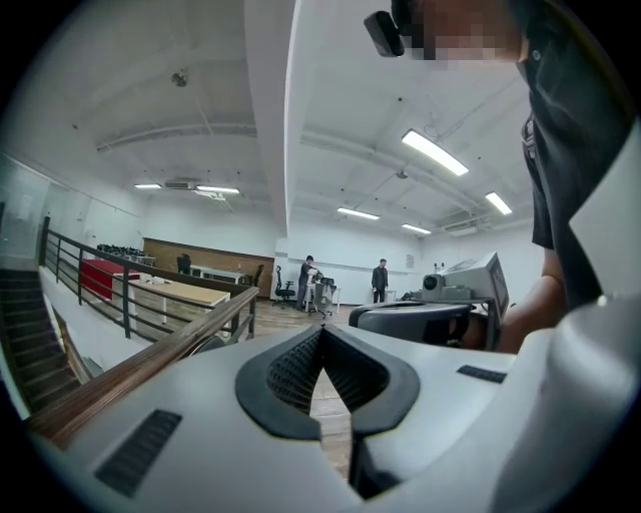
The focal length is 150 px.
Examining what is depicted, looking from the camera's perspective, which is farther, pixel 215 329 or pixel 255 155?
pixel 255 155

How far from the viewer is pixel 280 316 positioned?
11.180 feet

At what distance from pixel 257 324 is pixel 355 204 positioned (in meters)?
4.133

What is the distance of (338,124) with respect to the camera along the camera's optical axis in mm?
2094

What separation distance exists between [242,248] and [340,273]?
3.384m

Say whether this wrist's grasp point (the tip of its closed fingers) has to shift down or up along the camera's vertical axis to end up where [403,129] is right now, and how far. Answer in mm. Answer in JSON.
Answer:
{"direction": "up", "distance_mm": 2115}

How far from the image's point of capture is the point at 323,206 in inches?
190.17

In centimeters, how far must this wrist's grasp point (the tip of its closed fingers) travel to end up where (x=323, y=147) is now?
293.4

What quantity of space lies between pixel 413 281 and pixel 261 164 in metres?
6.772

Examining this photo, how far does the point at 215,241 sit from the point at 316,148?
4195mm

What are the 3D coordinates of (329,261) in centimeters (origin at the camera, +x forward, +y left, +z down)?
(516.6, -26.6, 31.6)

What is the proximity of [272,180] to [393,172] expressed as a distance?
8.834ft

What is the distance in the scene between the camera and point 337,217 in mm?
5202

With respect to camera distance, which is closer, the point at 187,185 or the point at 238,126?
the point at 238,126

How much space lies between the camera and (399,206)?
441.8 centimetres

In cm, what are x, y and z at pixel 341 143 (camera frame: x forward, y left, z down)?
(236.9, -35.6, -195.2)

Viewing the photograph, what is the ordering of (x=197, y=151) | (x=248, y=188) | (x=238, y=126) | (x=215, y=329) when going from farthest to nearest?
(x=248, y=188) → (x=197, y=151) → (x=238, y=126) → (x=215, y=329)

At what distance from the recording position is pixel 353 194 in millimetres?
4166

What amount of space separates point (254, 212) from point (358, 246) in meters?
3.801

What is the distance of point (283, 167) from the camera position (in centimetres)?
132.7

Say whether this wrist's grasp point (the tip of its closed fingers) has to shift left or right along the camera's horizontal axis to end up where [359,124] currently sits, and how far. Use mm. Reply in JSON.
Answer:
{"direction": "right", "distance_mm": 622}

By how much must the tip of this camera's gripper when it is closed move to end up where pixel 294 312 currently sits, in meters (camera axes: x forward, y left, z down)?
(3.830, 0.731, 1.605)

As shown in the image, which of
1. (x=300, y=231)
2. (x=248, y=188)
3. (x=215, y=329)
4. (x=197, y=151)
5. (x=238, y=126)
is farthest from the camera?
(x=300, y=231)

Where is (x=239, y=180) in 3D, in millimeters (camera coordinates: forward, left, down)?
(3643, 2245, -1962)

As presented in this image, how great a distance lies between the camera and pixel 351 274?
5318 millimetres

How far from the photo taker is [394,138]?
2.169 metres

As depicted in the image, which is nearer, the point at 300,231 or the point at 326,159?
the point at 326,159
